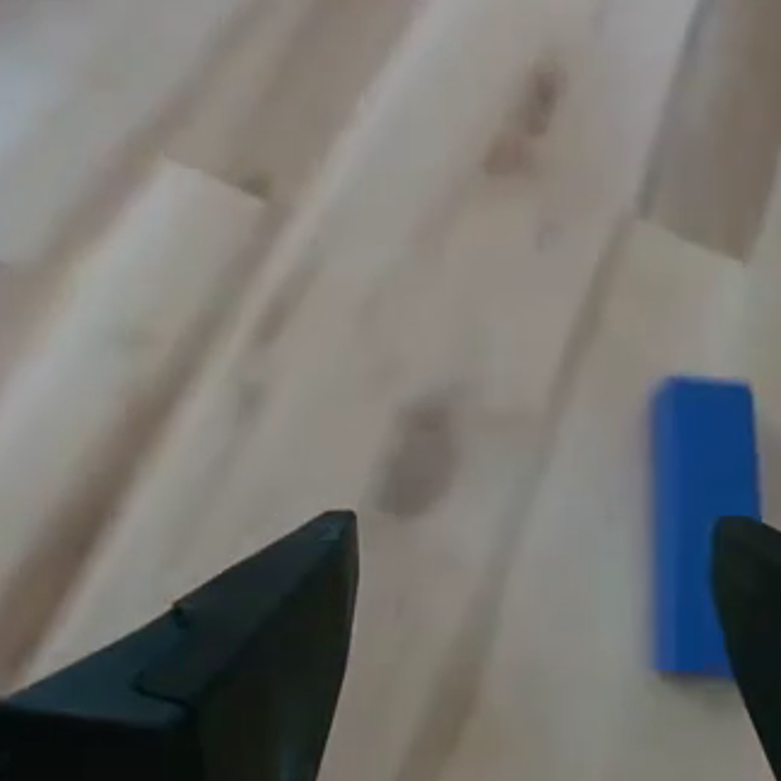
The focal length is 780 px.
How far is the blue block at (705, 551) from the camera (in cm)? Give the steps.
Real span ≈ 7.6 cm
Endpoints: (704, 379), (707, 673)
Span in pixels = √((707 − 704)² + (673 − 379)²) = 294 px
Distance from the camera = focal length × real span ÷ span in pixels = 780 × 7.6 ÷ 294 = 20.2 cm
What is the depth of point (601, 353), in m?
0.227
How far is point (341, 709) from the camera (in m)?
0.185
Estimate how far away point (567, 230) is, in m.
0.242
